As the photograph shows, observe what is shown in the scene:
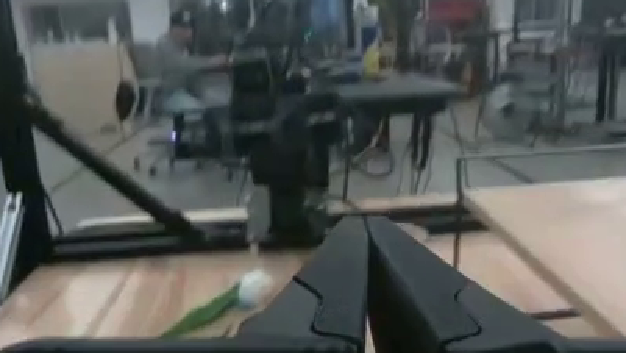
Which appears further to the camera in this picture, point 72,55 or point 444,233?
point 72,55

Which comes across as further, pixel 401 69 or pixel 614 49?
pixel 614 49

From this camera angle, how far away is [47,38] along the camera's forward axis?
4480mm

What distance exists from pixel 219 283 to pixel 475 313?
614mm

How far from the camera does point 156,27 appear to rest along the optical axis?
441.5cm

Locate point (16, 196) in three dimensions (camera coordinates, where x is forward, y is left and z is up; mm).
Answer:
(688, 404, -26)

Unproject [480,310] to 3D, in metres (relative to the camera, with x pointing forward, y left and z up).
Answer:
(0.066, -0.022, -0.017)

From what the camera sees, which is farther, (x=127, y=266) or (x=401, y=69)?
(x=401, y=69)

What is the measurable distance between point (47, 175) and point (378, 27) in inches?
45.37

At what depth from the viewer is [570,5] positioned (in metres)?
4.296

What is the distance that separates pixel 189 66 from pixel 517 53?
2.916m

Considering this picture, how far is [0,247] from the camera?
0.656 metres

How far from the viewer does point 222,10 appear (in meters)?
4.329

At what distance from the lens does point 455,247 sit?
715 millimetres

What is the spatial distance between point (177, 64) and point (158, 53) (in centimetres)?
19.3

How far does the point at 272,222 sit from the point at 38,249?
33.0 cm

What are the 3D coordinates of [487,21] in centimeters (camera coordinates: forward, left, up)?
(439.5, -155.3, 137.9)

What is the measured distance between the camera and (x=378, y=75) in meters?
1.563

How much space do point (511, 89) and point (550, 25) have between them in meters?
0.639

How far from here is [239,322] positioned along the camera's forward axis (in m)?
0.556

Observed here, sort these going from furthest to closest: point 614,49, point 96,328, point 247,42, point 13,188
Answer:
point 614,49
point 13,188
point 247,42
point 96,328

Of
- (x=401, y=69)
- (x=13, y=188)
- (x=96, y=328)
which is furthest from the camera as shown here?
(x=401, y=69)

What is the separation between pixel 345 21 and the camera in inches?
44.10
